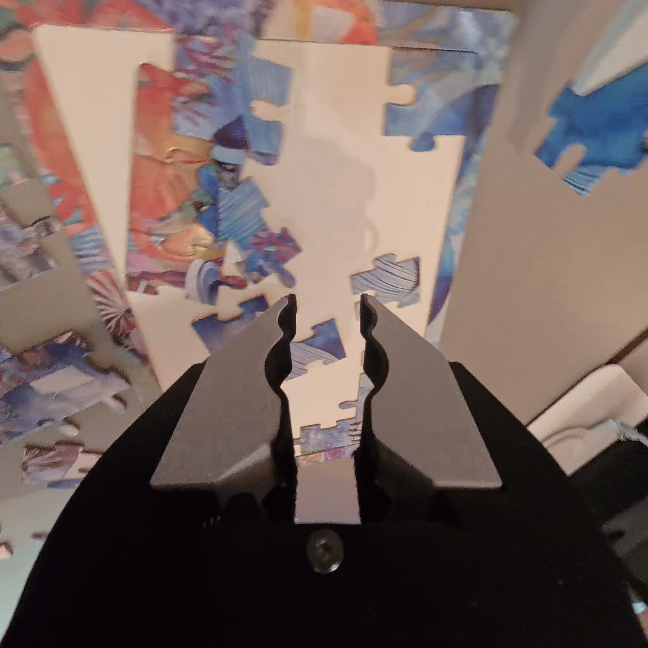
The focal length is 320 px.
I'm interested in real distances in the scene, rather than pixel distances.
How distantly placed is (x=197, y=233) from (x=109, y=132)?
52 mm

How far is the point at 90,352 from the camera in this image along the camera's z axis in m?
0.187

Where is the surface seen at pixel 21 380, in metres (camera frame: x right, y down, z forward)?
(-0.172, 0.032, 0.186)

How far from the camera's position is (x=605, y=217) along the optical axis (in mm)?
224

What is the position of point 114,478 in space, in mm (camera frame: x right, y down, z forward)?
(-41, 30, 63)

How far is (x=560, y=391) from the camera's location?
325mm

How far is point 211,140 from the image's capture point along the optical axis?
149 millimetres

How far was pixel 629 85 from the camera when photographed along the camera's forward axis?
124mm

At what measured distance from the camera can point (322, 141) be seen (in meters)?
0.160

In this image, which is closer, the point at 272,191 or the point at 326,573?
the point at 326,573

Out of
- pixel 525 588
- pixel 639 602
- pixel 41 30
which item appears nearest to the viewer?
pixel 525 588

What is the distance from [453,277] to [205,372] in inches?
7.30

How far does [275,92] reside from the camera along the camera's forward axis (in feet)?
0.478

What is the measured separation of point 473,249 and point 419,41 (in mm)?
117

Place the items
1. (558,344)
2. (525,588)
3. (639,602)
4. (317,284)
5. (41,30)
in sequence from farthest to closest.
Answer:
(639,602) > (558,344) > (317,284) > (41,30) > (525,588)

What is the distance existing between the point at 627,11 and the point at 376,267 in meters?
0.135

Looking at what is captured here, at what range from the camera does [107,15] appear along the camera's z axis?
12.3 cm

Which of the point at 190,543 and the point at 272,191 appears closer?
the point at 190,543

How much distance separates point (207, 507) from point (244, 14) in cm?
17.3

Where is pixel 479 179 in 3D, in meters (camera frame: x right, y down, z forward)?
(0.092, -0.085, 0.188)

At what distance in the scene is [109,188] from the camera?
15.0 centimetres

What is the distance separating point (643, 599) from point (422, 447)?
1.472 m

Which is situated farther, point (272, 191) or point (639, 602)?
point (639, 602)
